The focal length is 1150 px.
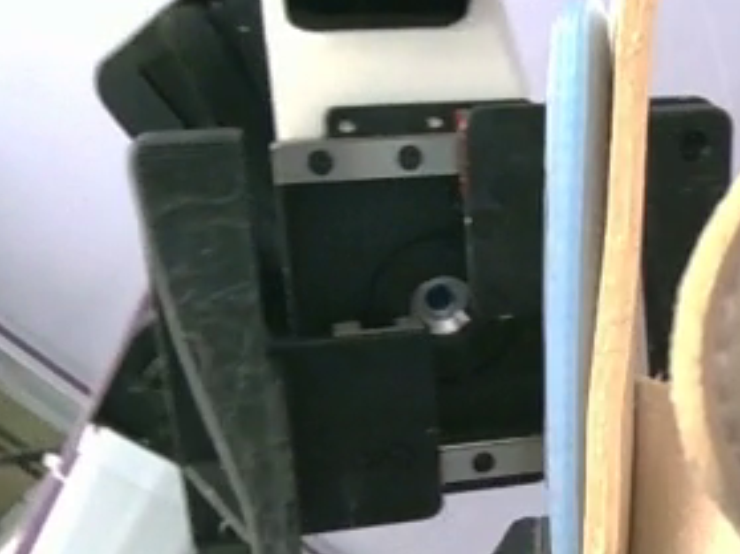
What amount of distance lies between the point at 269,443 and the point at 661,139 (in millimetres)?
105

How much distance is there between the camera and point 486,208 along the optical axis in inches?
10.41

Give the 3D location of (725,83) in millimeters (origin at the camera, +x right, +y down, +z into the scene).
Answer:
(204, -113, 652)

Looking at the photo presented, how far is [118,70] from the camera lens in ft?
1.146

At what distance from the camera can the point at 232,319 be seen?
0.242 m

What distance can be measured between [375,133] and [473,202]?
0.028 m

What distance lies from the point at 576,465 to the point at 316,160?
0.170 m

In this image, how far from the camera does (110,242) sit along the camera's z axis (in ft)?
2.478

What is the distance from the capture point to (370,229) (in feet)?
0.902

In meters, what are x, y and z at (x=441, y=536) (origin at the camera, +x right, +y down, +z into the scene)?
(0.051, 0.186, 0.819)

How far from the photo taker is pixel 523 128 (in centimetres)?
25.8

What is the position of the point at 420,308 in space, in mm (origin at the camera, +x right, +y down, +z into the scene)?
(13, 8, 277)

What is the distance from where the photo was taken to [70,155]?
2.409 feet

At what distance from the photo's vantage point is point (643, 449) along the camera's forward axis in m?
0.106

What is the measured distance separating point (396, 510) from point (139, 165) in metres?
0.098

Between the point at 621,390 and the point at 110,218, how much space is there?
0.668m

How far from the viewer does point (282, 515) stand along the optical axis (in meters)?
0.224
